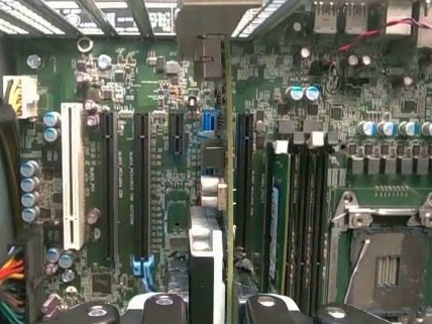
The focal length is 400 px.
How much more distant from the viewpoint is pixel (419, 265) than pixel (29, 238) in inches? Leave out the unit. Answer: 1.6
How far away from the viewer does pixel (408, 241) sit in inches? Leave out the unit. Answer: 10.4
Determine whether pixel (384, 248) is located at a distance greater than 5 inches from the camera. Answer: yes
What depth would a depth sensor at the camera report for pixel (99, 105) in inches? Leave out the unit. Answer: 9.2
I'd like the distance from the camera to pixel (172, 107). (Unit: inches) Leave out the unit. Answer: 9.4
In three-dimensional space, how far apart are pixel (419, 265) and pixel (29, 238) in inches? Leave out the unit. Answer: 9.6
